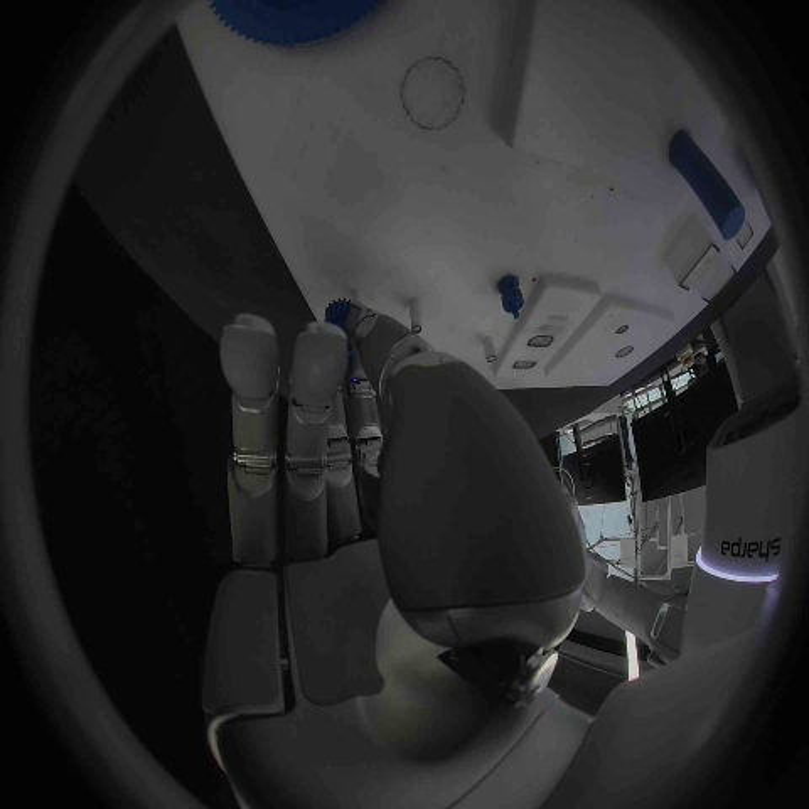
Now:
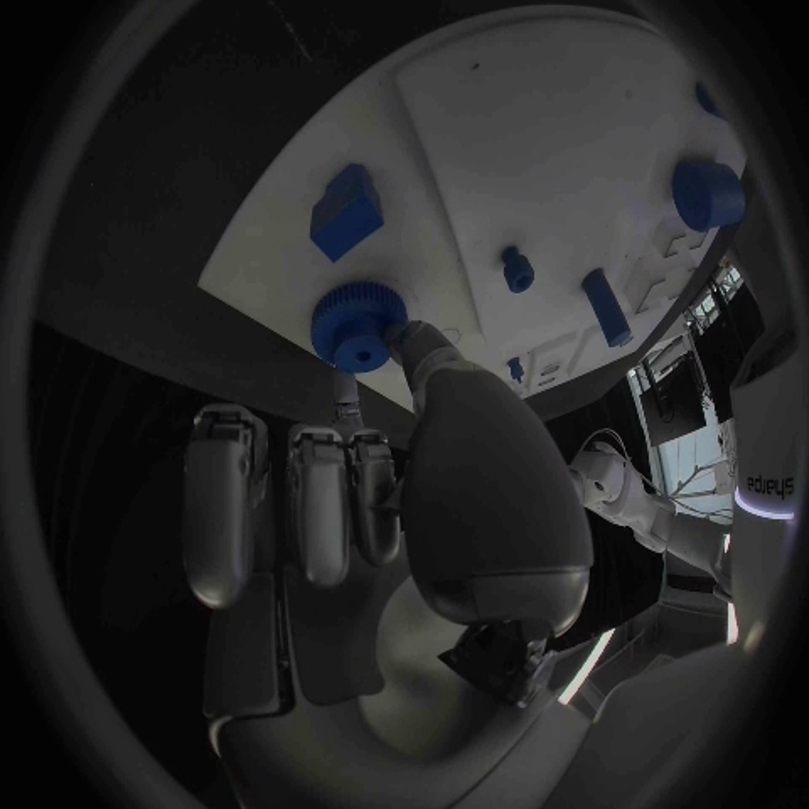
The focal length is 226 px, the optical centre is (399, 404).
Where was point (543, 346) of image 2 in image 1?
[557, 278]
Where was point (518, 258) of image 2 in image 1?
moved
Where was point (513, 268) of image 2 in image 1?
moved
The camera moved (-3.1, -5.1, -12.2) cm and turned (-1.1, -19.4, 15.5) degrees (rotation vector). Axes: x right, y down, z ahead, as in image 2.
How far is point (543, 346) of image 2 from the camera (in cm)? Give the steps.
Match in image 1: (557, 278)
Lens distortion: too large to triangulate
Depth by eye ~ 20.1 cm
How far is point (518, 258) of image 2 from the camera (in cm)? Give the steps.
Match in image 1: it moved, so can't triangulate
Depth by eye ~ 8.4 cm
